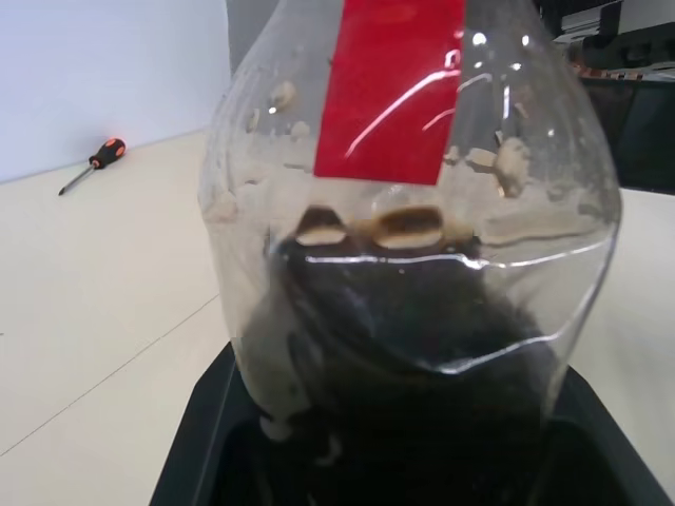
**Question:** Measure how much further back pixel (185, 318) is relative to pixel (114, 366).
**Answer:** Estimated 39mm.

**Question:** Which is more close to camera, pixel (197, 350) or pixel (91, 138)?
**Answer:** Should be pixel (197, 350).

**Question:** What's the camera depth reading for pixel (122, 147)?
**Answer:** I'd estimate 585mm.

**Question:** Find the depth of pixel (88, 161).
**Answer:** I'd estimate 566mm.

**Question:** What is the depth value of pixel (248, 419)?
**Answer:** Close to 63mm.

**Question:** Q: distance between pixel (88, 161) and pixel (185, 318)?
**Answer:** That's roughly 407mm.

